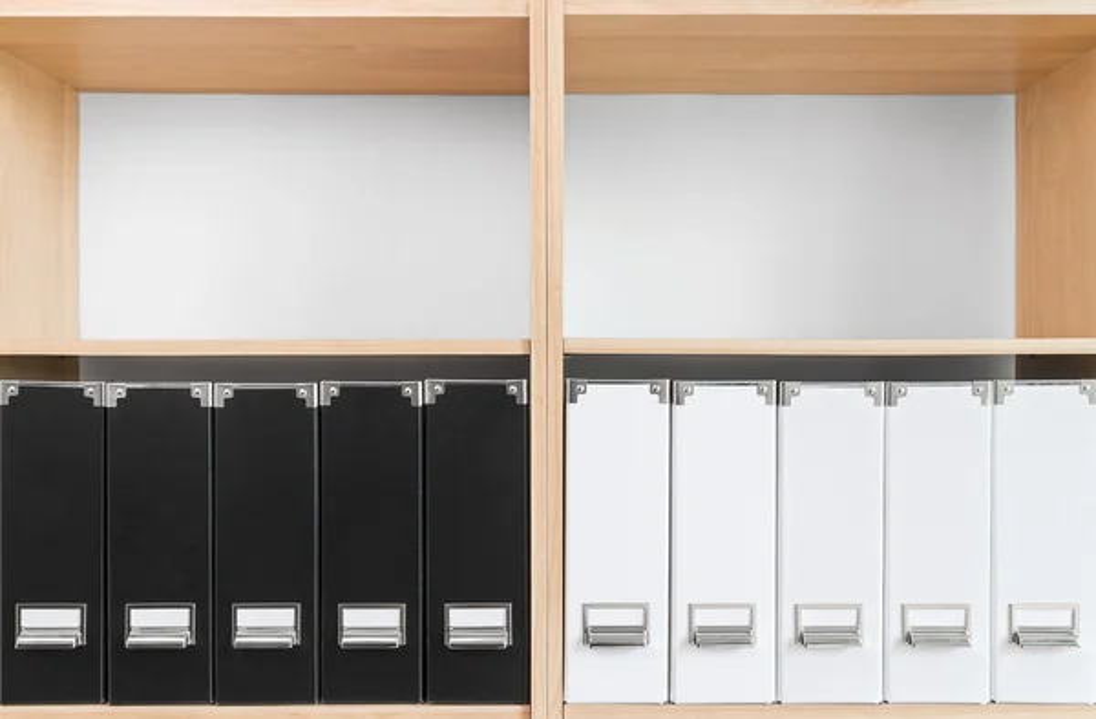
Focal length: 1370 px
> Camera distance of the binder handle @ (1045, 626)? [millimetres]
1328 mm
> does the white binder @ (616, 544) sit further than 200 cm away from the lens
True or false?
False
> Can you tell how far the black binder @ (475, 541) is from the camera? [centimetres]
132 cm
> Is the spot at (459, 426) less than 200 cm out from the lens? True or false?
True
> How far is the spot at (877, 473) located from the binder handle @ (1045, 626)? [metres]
0.22 m
